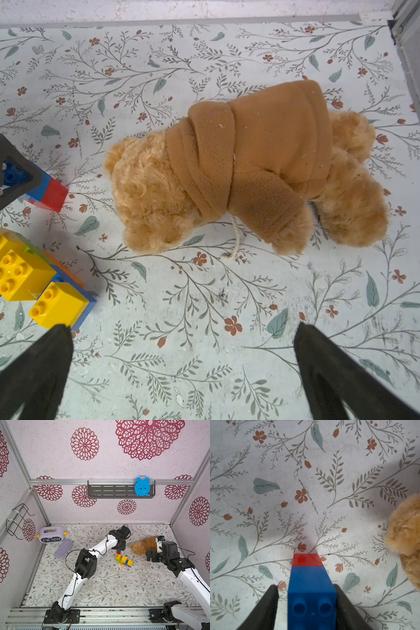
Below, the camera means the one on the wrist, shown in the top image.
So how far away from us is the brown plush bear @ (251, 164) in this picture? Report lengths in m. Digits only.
0.211

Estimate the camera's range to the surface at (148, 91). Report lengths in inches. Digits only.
14.3

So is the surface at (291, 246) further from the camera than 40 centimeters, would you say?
no

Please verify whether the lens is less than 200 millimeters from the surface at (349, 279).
no

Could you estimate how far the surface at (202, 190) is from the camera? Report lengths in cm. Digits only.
21.0

